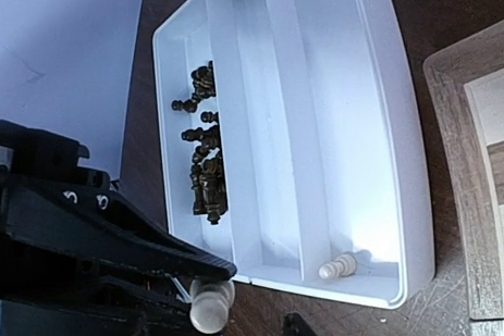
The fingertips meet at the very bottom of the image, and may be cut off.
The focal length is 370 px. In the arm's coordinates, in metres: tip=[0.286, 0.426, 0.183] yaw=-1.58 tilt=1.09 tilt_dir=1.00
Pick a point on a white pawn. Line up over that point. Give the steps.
White pawn: pixel (342, 266)
Going straight down, the gripper lands at: (456, 235)
Error right in the image ≈ -0.074 m
Error up in the image ≈ -0.026 m
Image right, in the arm's axes = (cos(yaw), sin(yaw)) = (cos(-1.58), sin(-1.58)) = (-0.009, -1.000)
Image up, in the arm's axes = (-sin(yaw), cos(yaw)) = (1.000, -0.009)
Move = error right × image right + error up × image up = -0.074 × (-0.009, -1.000) + (-0.026) × (1.000, -0.009) = (-0.025, 0.074) m
Goal = tip + move = (0.286, 0.426) + (-0.025, 0.074) = (0.261, 0.500) m
Length of the move = √((-0.025)² + 0.074²) = 0.078 m
Lined up before the move (within 0.02 m)? 0.078 ≥ 0.02, so no
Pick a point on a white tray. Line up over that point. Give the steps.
White tray: pixel (294, 23)
Going straight down, the gripper lands at: (456, 235)
Error right in the image ≈ -0.116 m
Error up in the image ≈ 0.156 m
Image right, in the arm's axes = (cos(yaw), sin(yaw)) = (cos(-1.58), sin(-1.58)) = (-0.009, -1.000)
Image up, in the arm's axes = (-sin(yaw), cos(yaw)) = (1.000, -0.009)
Move = error right × image right + error up × image up = -0.116 × (-0.009, -1.000) + 0.156 × (1.000, -0.009) = (0.157, 0.115) m
Goal = tip + move = (0.286, 0.426) + (0.157, 0.115) = (0.443, 0.541) m
Length of the move = √(0.157² + 0.115²) = 0.195 m
Lined up before the move (within 0.02 m)? 0.195 ≥ 0.02, so no
